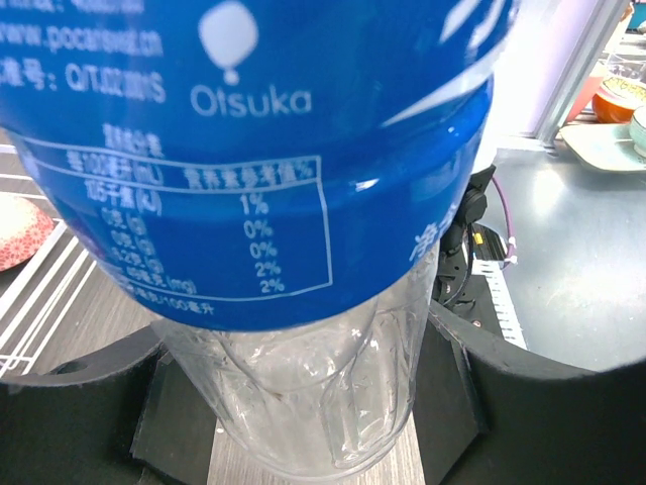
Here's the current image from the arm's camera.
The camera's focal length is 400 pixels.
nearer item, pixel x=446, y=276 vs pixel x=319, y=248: pixel x=319, y=248
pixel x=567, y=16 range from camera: 58.7 centimetres
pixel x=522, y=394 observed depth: 6.0 centimetres
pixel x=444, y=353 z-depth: 9.6 centimetres
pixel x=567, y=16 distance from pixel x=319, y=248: 73.1 centimetres
